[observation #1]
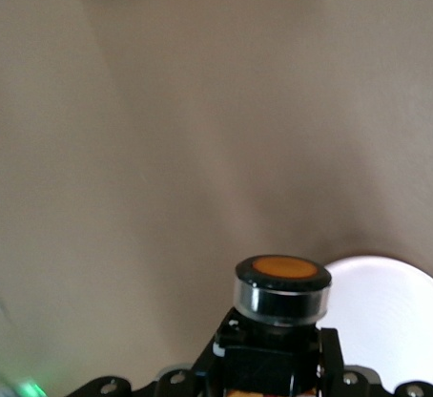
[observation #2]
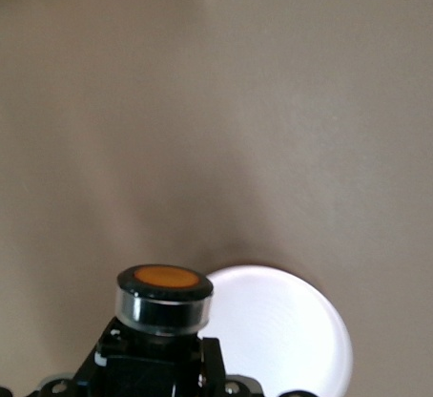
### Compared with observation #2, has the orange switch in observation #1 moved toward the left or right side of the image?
right

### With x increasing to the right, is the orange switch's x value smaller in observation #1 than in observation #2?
no

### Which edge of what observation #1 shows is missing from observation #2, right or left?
left

